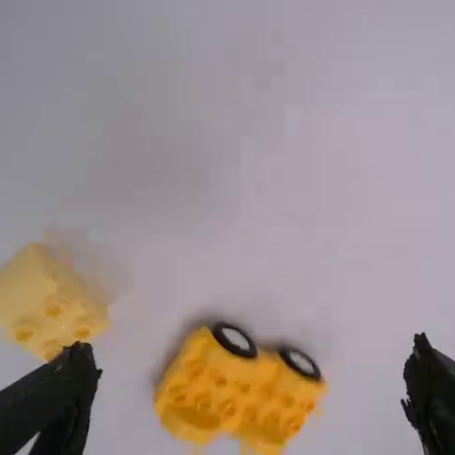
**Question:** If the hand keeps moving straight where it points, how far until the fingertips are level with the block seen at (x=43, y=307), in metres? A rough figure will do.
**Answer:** 0.06

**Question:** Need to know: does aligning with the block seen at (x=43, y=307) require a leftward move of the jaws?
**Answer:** Yes

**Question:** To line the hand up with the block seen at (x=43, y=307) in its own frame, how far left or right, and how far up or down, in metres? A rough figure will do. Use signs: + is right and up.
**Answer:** (-0.09, -0.03)

